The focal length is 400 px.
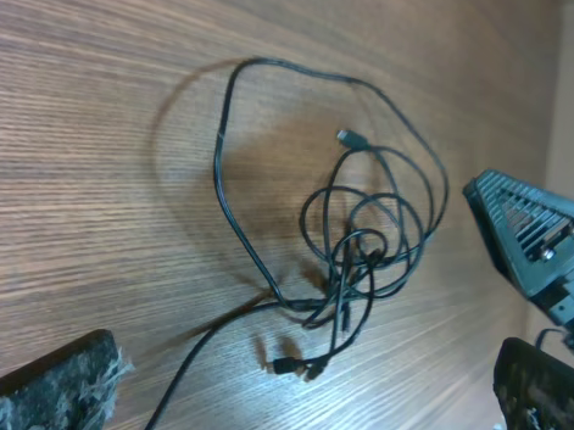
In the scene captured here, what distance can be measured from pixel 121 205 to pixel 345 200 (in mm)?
178

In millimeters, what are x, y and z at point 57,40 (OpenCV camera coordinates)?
(-100, -76, 177)

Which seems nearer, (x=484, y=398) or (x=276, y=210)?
(x=276, y=210)

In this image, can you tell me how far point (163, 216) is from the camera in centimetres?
22.0

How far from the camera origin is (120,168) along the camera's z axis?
7.92 inches

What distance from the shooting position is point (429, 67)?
0.390 m

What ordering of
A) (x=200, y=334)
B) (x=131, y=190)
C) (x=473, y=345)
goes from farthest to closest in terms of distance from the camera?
(x=473, y=345), (x=200, y=334), (x=131, y=190)

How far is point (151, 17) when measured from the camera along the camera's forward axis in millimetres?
202

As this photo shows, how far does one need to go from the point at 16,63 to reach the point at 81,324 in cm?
12.0

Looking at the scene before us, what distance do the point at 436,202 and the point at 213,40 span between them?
1.001 feet

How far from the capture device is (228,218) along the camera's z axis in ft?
0.806

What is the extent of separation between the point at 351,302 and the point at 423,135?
0.186m

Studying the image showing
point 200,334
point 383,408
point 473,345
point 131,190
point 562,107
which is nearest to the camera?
point 131,190

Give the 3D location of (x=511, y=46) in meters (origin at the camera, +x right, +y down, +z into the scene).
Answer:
(0.313, -0.235, 0.528)

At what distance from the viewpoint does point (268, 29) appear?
0.825ft

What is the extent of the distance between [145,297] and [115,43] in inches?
5.10

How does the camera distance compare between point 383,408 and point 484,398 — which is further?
point 484,398

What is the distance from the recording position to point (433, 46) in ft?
1.274

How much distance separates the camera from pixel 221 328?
253 mm

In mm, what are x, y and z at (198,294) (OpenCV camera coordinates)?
(-53, 47, 240)

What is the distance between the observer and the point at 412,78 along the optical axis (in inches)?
14.54

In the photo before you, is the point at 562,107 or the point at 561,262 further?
the point at 562,107

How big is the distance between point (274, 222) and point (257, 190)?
0.089 ft
